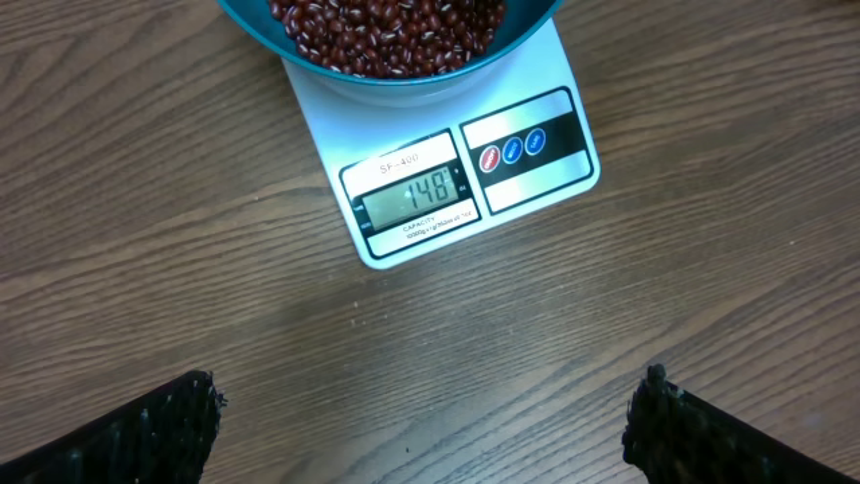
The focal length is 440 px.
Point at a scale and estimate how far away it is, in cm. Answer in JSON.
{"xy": [446, 167], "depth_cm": 25.0}
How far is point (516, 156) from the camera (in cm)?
25.4
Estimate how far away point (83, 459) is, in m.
0.060
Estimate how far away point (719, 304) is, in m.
0.283
